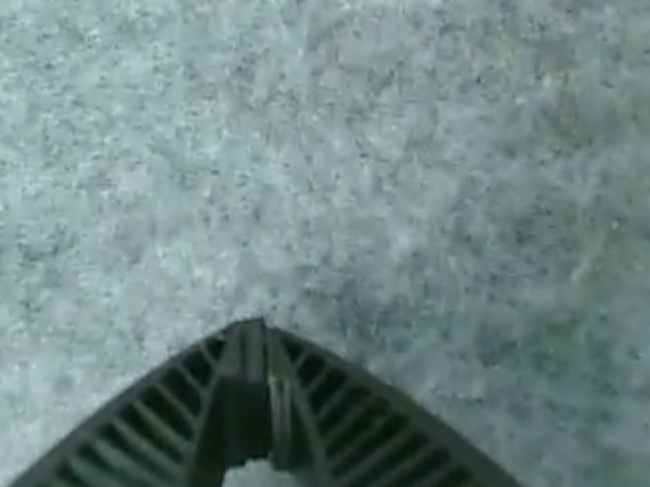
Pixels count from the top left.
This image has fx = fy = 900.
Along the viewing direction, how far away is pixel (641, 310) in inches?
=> 6.5 inches
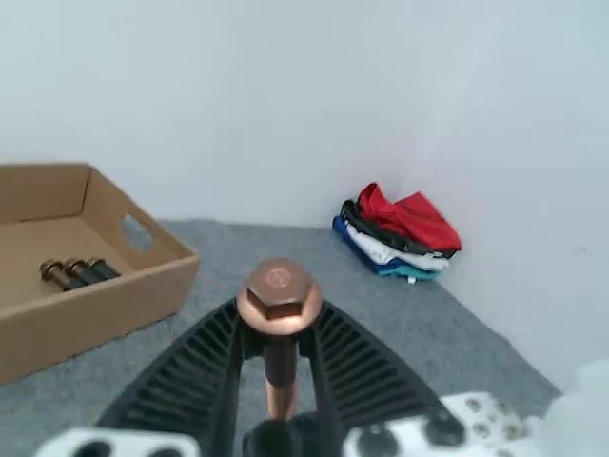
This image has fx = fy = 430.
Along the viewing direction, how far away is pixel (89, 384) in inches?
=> 12.8 inches
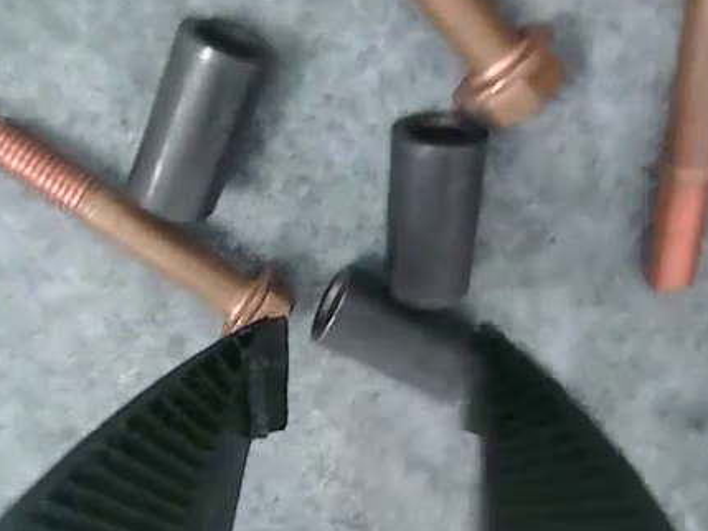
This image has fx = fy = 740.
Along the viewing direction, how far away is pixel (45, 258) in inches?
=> 6.6 inches
